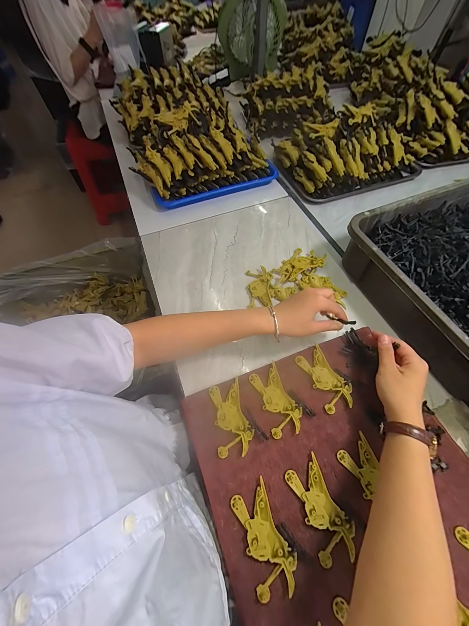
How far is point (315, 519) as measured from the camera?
11.55 inches

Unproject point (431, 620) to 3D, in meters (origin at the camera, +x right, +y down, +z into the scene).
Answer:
(0.141, 0.219, 0.172)

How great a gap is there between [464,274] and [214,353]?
0.42 metres

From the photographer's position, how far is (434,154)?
0.64 metres

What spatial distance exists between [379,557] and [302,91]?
1009mm

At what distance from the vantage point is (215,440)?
1.118 feet

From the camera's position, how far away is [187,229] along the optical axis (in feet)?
1.91

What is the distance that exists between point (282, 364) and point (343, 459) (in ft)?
0.50

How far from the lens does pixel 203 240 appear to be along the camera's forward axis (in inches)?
21.80

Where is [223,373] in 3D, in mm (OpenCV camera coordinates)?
(-19, 101, 403)

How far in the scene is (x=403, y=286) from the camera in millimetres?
369

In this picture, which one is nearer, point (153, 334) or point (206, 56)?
point (153, 334)

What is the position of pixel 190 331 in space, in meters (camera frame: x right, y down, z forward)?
(-0.063, 0.027, 0.348)

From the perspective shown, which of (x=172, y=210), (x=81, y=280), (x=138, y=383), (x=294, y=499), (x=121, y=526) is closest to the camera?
(x=121, y=526)

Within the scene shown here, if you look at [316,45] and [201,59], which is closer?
[316,45]

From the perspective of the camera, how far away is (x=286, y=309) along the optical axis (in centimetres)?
35.7

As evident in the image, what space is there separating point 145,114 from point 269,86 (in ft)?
1.21

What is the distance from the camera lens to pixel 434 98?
0.61 metres

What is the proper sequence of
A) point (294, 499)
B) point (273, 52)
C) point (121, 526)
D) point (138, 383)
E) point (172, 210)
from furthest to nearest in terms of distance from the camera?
1. point (273, 52)
2. point (172, 210)
3. point (138, 383)
4. point (294, 499)
5. point (121, 526)

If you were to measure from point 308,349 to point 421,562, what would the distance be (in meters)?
0.26

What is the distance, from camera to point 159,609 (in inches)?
6.30

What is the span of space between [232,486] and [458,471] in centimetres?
30.0

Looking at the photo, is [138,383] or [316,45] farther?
[316,45]
